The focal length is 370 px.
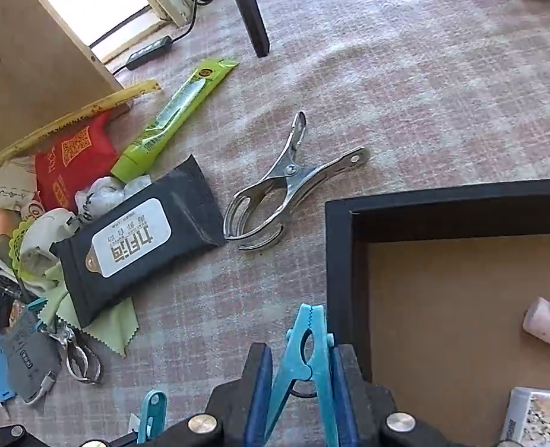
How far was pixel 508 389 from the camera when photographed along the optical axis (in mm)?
154

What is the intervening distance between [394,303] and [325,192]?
0.087m

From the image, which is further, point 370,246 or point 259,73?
point 259,73

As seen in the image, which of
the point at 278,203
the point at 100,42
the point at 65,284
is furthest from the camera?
the point at 100,42

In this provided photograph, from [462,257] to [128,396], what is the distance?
260mm

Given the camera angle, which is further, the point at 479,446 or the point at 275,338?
the point at 275,338

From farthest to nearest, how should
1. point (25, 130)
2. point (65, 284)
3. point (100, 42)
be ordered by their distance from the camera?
point (100, 42) → point (25, 130) → point (65, 284)

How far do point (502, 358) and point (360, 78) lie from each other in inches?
8.74

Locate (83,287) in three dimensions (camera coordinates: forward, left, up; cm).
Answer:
(26.4, 15.6, -4.8)

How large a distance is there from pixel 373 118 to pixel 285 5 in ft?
0.620

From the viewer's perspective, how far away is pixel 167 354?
9.70 inches

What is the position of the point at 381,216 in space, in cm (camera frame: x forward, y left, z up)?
(18.2, -5.4, 0.4)

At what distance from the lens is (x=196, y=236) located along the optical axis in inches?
10.22

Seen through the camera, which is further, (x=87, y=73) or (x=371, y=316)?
(x=87, y=73)

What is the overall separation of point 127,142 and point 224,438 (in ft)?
1.107

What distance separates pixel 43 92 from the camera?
0.323 metres

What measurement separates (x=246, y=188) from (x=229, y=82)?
0.134 meters

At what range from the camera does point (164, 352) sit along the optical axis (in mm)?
248

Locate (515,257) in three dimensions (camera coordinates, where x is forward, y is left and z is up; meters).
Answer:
(0.178, -0.138, -0.017)

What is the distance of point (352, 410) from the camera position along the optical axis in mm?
79

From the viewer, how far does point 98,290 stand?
0.260 m

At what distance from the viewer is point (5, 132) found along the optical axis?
1.134 feet

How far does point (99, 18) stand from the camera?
413 mm
